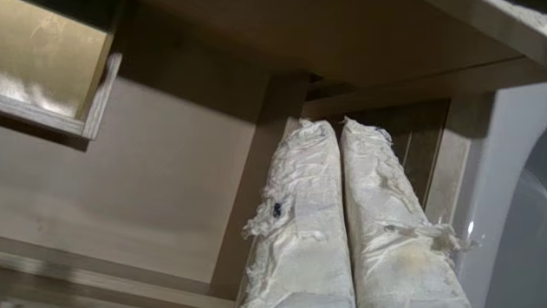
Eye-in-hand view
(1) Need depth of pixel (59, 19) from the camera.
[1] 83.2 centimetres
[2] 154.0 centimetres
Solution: [1] 83.2 centimetres
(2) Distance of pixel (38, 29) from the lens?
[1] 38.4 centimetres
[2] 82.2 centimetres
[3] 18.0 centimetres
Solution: [2] 82.2 centimetres
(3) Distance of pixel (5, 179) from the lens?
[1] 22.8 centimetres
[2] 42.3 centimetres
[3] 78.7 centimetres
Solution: [3] 78.7 centimetres
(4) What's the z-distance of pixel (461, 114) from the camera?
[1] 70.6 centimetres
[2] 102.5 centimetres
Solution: [1] 70.6 centimetres
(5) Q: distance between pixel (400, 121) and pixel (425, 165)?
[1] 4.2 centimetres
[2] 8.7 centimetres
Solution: [2] 8.7 centimetres
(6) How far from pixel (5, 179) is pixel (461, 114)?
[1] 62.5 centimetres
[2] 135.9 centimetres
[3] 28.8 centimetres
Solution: [1] 62.5 centimetres
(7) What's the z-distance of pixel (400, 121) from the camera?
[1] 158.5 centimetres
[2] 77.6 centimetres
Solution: [2] 77.6 centimetres
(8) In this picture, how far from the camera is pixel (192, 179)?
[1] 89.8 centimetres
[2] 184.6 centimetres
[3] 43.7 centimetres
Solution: [1] 89.8 centimetres
